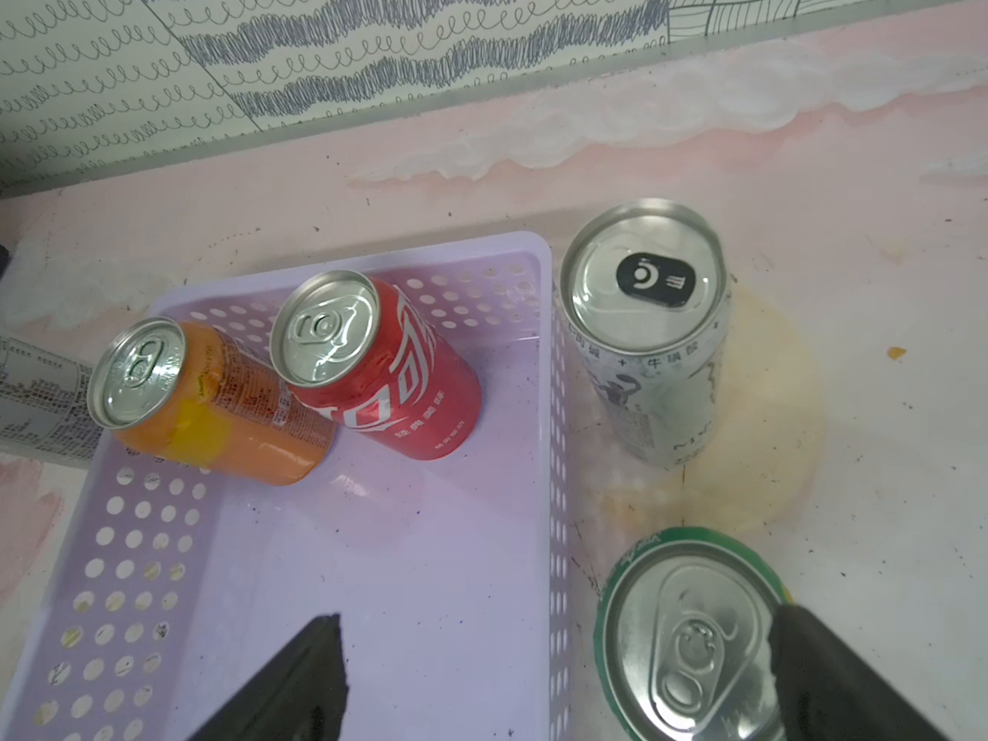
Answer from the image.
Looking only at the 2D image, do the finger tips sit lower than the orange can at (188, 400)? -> yes
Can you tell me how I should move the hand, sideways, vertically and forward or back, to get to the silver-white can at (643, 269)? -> 28 millimeters right, 37 millimeters up and 94 millimeters forward
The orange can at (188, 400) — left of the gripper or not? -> yes
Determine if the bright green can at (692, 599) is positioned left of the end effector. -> no
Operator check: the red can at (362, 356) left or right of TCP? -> left
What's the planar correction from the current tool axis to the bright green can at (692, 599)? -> 41 millimeters right and 43 millimeters down
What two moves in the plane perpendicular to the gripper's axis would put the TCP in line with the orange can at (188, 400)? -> 175 millimeters left and 38 millimeters down
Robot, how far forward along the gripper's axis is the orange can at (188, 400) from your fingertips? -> 139 millimeters
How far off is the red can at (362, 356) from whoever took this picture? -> 214 millimeters
